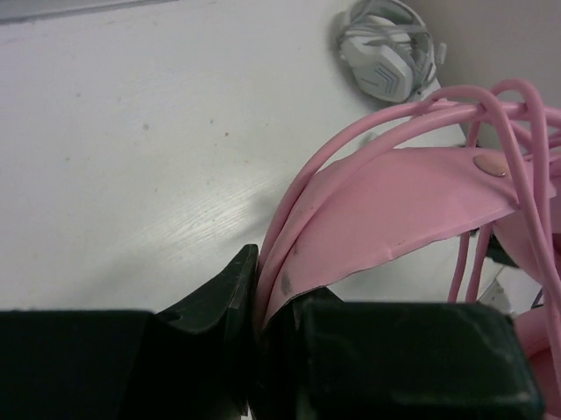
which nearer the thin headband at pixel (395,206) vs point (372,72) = thin headband at pixel (395,206)
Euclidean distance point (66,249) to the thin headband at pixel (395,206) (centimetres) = 38.0
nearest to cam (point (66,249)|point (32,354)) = point (32,354)
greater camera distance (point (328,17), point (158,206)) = point (328,17)
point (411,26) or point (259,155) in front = point (259,155)
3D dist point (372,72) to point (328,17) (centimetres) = 15.1
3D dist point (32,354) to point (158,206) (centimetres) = 41.0
